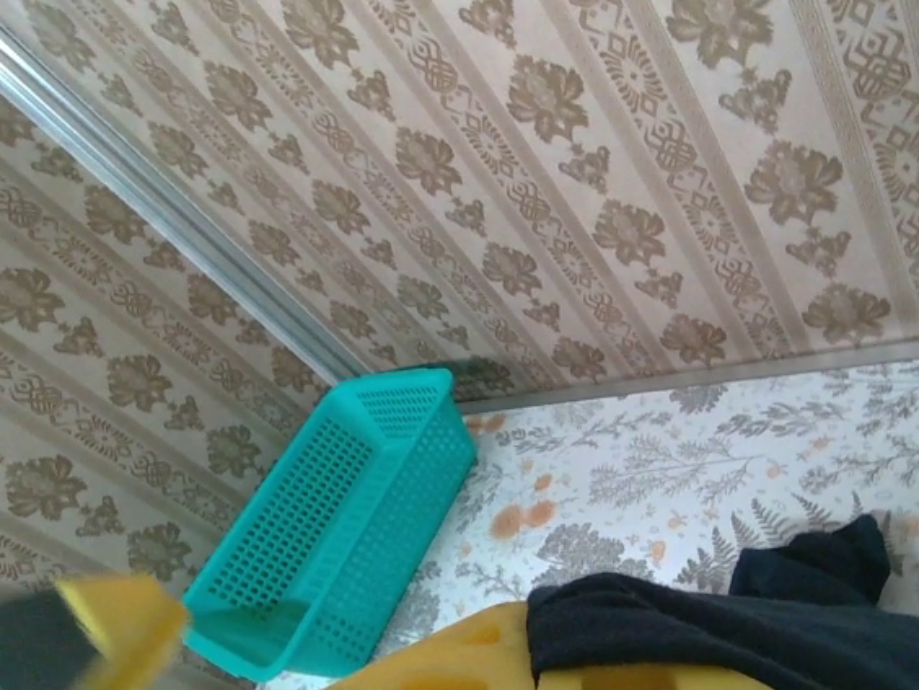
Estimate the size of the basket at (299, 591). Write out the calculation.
Real size ≈ 34.5 cm
Edges: (243, 676), (451, 373)
Apparent size = √((451 - 243)² + (676 - 373)²) = 368 px
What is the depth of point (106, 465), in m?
0.69
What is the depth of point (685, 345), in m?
0.64
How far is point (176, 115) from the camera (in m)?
0.65
